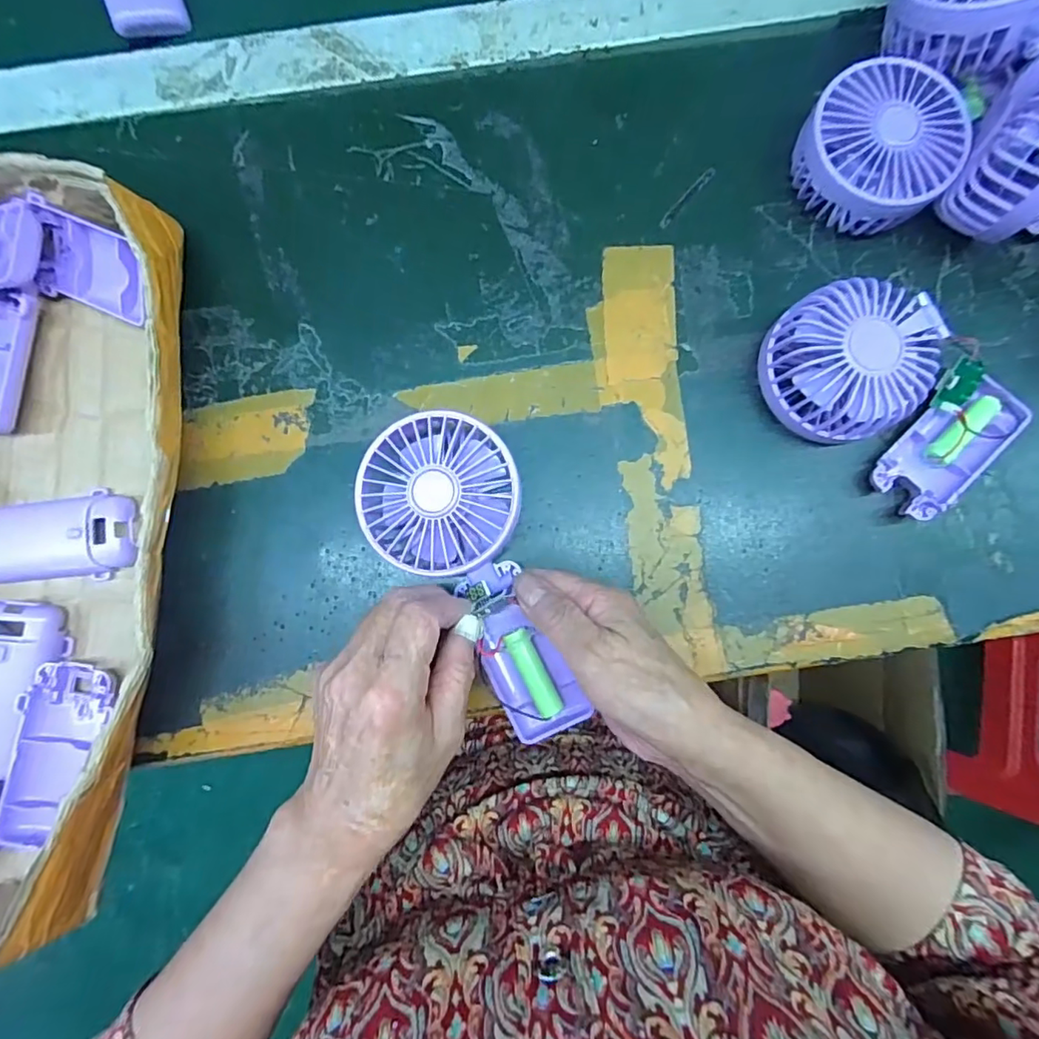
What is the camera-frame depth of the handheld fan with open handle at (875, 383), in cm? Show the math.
Edges: (792, 305), (977, 478)
True size across the line of sight ≈ 14.5 cm
Size in the image = √((977 - 792)² + (478 - 305)²) = 253 px
Focal length ≈ 550 px
Depth = focal length · true size / size in the image = 550 · 14.5 / 253 = 31.5 cm
